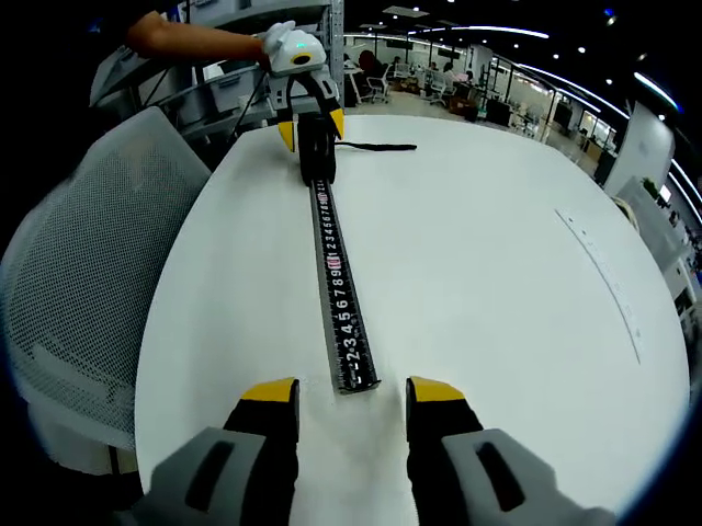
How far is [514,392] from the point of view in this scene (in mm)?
126

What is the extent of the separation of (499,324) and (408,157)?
30.0 cm

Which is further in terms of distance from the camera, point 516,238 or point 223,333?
point 516,238

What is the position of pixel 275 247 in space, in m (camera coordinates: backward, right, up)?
(-0.214, -0.077, 0.023)

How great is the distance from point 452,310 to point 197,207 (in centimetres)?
34.0

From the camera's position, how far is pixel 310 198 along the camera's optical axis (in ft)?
0.858

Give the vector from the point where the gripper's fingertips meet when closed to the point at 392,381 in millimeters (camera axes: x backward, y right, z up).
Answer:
(-14, 20, -12)

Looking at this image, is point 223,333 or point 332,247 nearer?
point 223,333

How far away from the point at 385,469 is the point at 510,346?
0.434 feet

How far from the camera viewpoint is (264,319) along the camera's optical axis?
0.167 metres

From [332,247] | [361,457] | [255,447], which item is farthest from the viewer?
[332,247]

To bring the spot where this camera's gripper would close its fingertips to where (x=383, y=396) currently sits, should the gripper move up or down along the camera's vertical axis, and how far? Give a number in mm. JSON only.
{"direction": "down", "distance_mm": 19}

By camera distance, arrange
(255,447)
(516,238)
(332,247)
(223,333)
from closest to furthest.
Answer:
(255,447) → (223,333) → (332,247) → (516,238)

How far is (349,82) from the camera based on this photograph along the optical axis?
10.211 ft

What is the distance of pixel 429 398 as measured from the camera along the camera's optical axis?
0.264ft

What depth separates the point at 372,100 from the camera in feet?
11.680

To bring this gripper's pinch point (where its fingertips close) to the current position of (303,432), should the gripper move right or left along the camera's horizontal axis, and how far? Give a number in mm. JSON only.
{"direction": "left", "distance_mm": 37}

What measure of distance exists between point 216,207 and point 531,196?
0.493m

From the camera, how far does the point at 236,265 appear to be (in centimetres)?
20.0

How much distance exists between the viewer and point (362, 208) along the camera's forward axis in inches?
9.88

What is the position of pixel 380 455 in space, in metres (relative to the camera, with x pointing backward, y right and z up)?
(-0.108, 0.015, -0.113)

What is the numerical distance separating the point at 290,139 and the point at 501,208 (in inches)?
12.56

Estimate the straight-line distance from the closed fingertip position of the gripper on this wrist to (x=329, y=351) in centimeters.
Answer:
3.6

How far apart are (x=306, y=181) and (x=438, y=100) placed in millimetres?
5243

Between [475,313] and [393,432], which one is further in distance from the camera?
[475,313]

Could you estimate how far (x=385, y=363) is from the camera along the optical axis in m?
0.148

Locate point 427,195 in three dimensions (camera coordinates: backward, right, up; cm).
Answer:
(-27.2, 9.1, 9.6)
